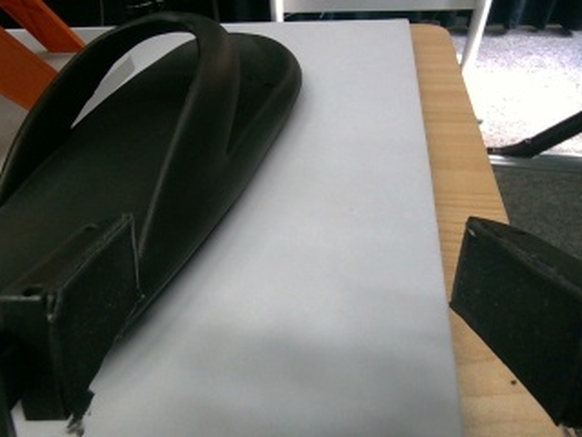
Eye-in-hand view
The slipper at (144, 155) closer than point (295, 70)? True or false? True.
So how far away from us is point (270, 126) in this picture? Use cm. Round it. 21 cm.
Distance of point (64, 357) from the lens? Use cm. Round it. 6 cm.
